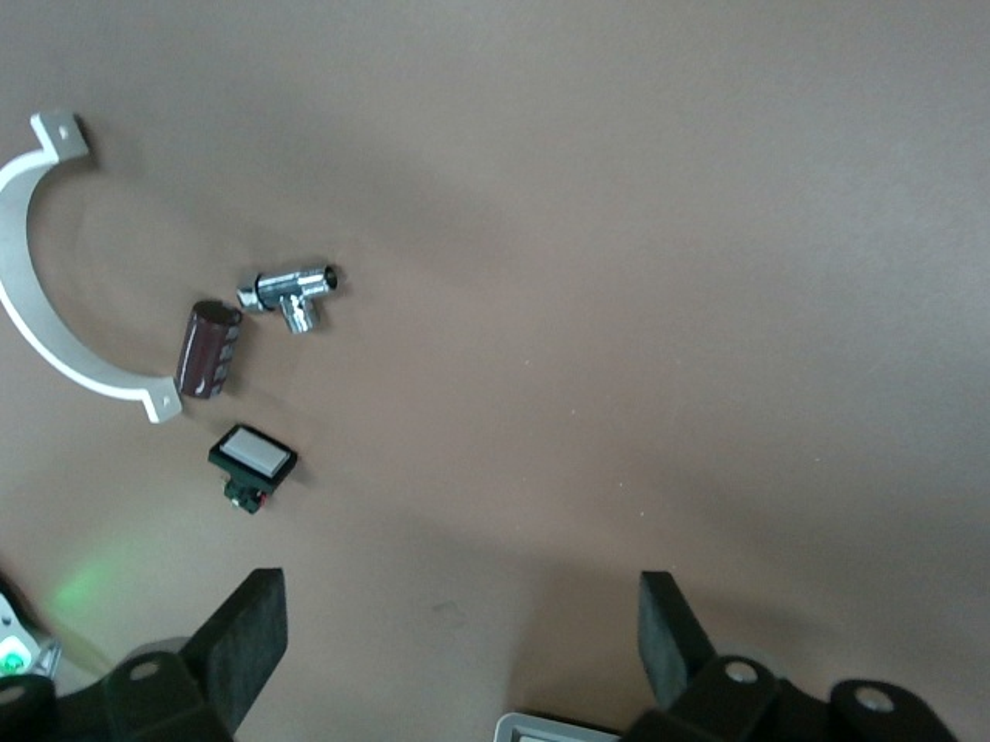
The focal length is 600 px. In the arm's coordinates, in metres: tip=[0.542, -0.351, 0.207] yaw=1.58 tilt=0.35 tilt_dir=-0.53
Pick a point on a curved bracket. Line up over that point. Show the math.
Curved bracket: pixel (22, 288)
Going straight down, the gripper lands at: (547, 348)
Gap right in the picture ≈ -0.357 m
Gap up in the picture ≈ 0.030 m
Picture right, in the arm's axes = (cos(yaw), sin(yaw)) = (cos(1.58), sin(1.58)) = (-0.009, 1.000)
Picture up, in the arm's axes = (-sin(yaw), cos(yaw)) = (-1.000, -0.009)
Move = gap right × picture right + gap up × picture up = -0.357 × (-0.009, 1.000) + 0.030 × (-1.000, -0.009) = (-0.027, -0.357) m
Goal = tip + move = (0.542, -0.351) + (-0.027, -0.357) = (0.515, -0.708) m
Distance to move = √((-0.027)² + (-0.357)²) = 0.358 m
Lined up to begin with (within 0.02 m)? 0.358 ≥ 0.02, so no
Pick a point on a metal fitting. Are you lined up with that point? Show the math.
Metal fitting: pixel (290, 292)
Going straight down, the gripper lands at: (547, 348)
Gap right in the picture ≈ -0.152 m
Gap up in the picture ≈ 0.034 m
Picture right, in the arm's axes = (cos(yaw), sin(yaw)) = (cos(1.58), sin(1.58)) = (-0.009, 1.000)
Picture up, in the arm's axes = (-sin(yaw), cos(yaw)) = (-1.000, -0.009)
Move = gap right × picture right + gap up × picture up = -0.152 × (-0.009, 1.000) + 0.034 × (-1.000, -0.009) = (-0.033, -0.152) m
Goal = tip + move = (0.542, -0.351) + (-0.033, -0.152) = (0.509, -0.503) m
Distance to move = √((-0.033)² + (-0.152)²) = 0.156 m
Lined up (within 0.02 m)? 0.156 ≥ 0.02, so no
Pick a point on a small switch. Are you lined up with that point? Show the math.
Small switch: pixel (251, 458)
Going straight down, the gripper lands at: (547, 348)
Gap right in the picture ≈ -0.199 m
Gap up in the picture ≈ -0.081 m
Picture right, in the arm's axes = (cos(yaw), sin(yaw)) = (cos(1.58), sin(1.58)) = (-0.009, 1.000)
Picture up, in the arm's axes = (-sin(yaw), cos(yaw)) = (-1.000, -0.009)
Move = gap right × picture right + gap up × picture up = -0.199 × (-0.009, 1.000) + (-0.081) × (-1.000, -0.009) = (0.083, -0.198) m
Goal = tip + move = (0.542, -0.351) + (0.083, -0.198) = (0.625, -0.549) m
Distance to move = √(0.083² + (-0.198)²) = 0.215 m
Lined up (within 0.02 m)? 0.215 ≥ 0.02, so no
